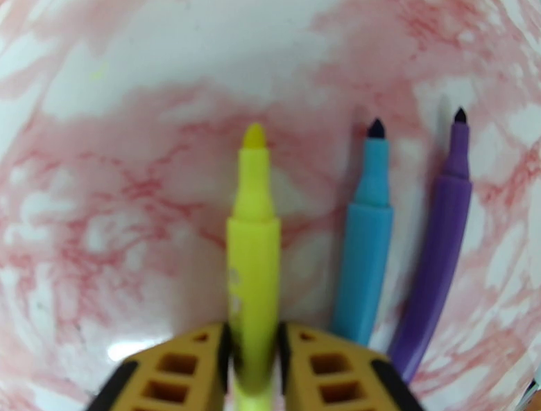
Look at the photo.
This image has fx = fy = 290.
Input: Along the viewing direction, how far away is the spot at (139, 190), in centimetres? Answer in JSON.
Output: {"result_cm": 8.4}
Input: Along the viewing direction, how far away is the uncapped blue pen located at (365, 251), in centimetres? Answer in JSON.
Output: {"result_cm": 8.1}
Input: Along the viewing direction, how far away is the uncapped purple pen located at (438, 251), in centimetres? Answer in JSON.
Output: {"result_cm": 8.5}
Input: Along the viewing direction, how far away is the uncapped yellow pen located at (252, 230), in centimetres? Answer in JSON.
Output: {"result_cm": 7.5}
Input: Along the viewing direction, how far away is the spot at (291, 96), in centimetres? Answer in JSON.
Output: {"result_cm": 8.4}
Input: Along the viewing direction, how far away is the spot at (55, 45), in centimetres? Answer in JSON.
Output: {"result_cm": 7.1}
